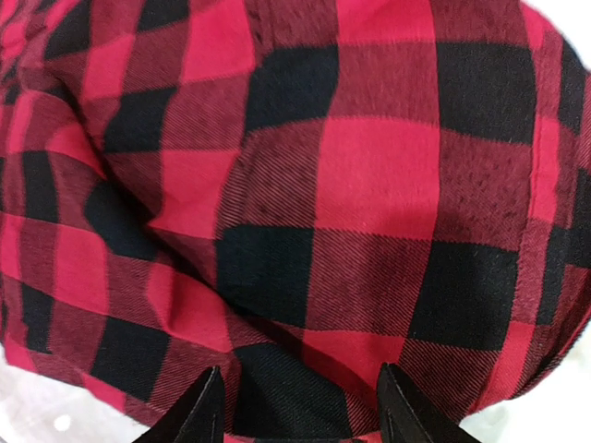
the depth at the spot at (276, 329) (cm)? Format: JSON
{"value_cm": 12}

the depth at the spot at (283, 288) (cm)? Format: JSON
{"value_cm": 11}

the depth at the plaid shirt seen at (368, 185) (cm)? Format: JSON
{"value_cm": 10}

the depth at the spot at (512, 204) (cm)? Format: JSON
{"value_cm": 9}

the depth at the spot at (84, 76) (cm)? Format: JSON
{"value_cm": 15}

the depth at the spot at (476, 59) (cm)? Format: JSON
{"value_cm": 9}

